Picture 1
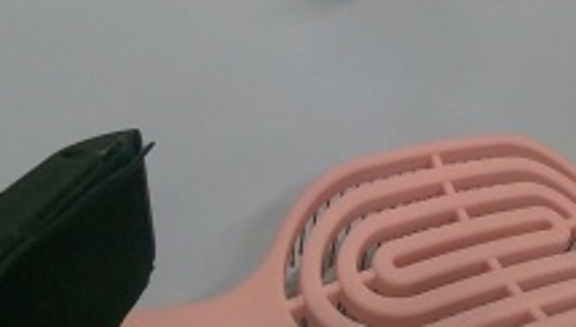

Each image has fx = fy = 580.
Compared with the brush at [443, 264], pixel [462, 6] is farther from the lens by 15.4cm.
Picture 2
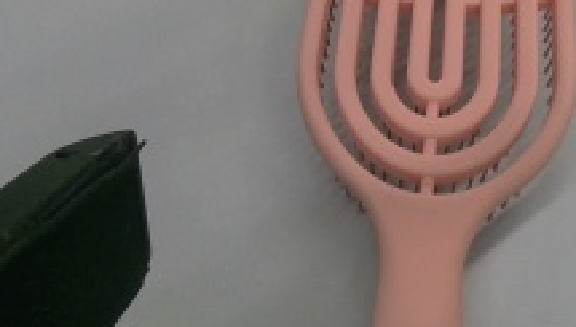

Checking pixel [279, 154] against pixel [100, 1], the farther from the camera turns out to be pixel [100, 1].
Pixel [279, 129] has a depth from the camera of 18.1cm.
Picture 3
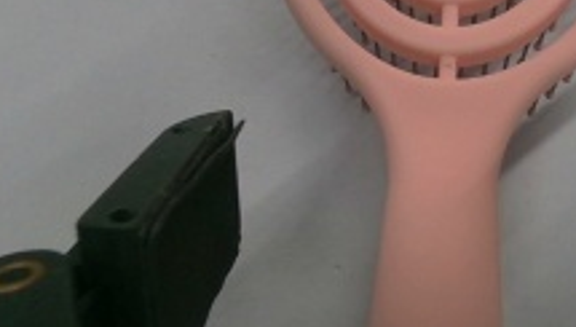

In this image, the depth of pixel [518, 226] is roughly 12.0cm.
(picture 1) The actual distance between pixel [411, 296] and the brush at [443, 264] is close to 1.2cm.
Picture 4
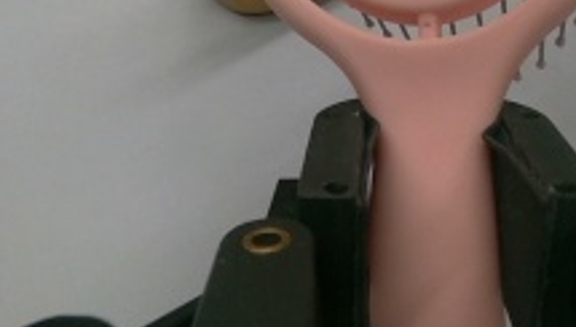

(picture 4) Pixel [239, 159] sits 22.0cm from the camera.
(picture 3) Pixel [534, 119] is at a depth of 12.5cm.
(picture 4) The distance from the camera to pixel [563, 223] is 6.4cm.
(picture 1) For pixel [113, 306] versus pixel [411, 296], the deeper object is pixel [411, 296].
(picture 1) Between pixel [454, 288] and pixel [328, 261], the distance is 3.5cm.
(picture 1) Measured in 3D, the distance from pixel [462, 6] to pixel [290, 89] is 12.4cm.
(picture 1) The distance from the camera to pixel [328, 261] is 16.4cm.
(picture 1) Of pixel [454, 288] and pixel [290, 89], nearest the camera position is pixel [454, 288].
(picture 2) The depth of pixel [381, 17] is 15.4cm.
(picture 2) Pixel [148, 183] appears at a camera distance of 17.8cm.
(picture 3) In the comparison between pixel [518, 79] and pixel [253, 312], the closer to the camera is pixel [518, 79].
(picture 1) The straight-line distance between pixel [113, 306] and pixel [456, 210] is 11.2cm.
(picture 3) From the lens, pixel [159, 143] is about 8.7cm away.
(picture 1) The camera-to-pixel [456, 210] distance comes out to 16.8cm.
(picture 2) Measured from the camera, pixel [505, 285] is 15.7cm away.
